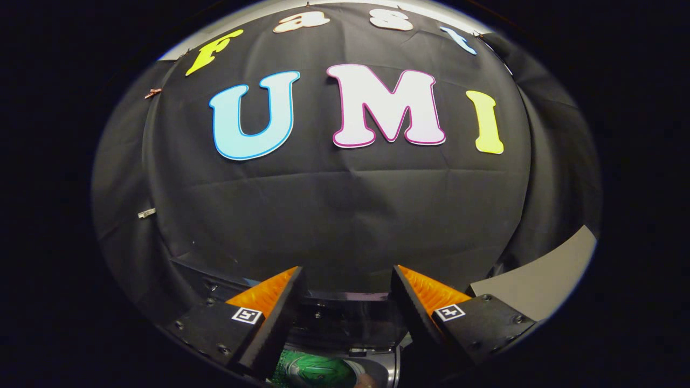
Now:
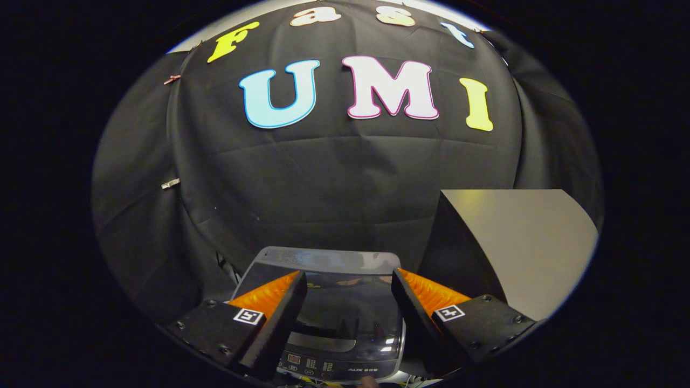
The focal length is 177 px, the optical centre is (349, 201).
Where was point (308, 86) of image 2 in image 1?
[285, 105]
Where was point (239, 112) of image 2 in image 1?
[209, 138]
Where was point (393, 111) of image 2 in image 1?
[391, 136]
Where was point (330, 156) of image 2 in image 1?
[312, 195]
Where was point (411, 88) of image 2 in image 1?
[413, 105]
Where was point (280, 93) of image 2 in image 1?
[251, 114]
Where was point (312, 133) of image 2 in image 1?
[290, 167]
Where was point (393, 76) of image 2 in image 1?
[390, 90]
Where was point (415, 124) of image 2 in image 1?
[418, 153]
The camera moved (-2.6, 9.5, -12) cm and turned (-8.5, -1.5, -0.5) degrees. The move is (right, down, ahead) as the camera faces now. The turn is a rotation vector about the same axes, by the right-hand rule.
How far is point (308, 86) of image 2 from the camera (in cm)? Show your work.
In image 1: (285, 105)
Lens distortion: too large to triangulate
Depth: about 48.7 cm
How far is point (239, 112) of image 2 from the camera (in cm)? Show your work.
In image 1: (209, 138)
Lens distortion: too large to triangulate
Depth: about 50.4 cm
